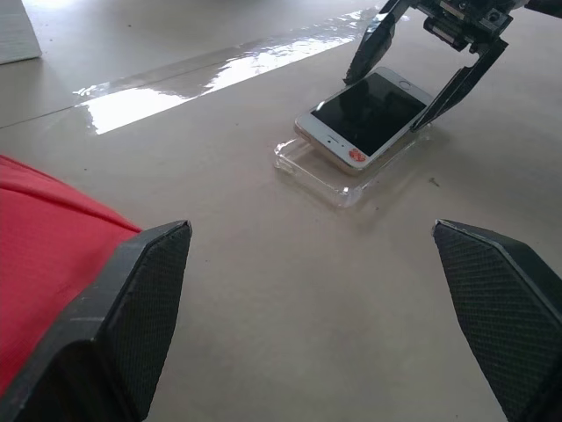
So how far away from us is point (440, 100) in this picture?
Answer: 0.234 m
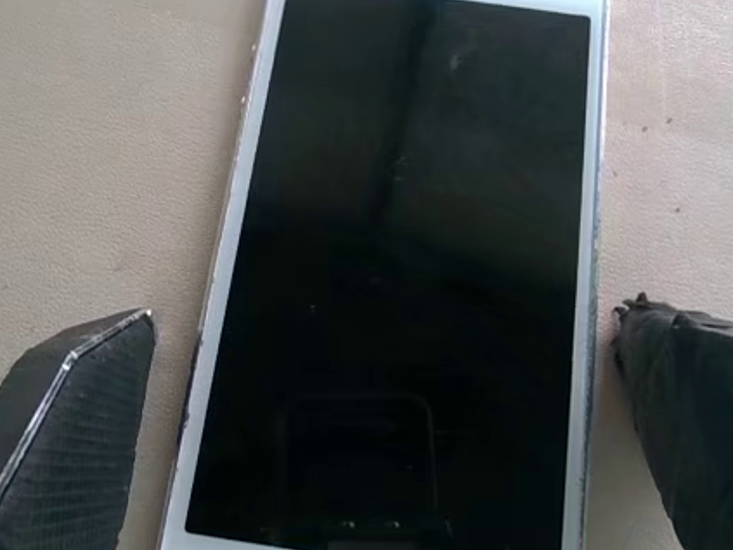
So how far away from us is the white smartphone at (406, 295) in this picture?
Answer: 0.102 m
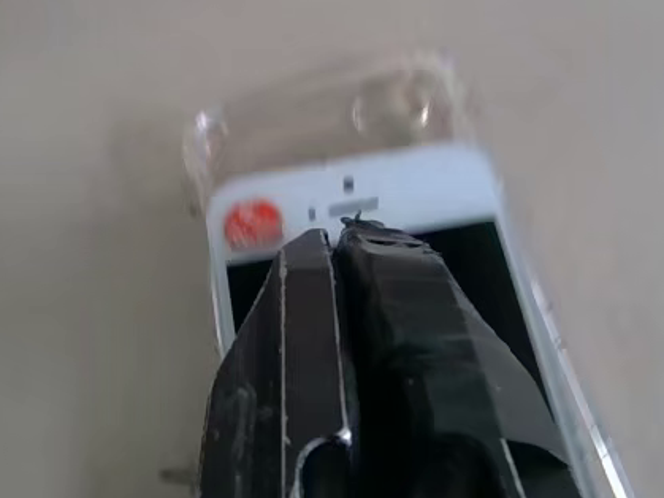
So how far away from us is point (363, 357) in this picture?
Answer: 0.067 m
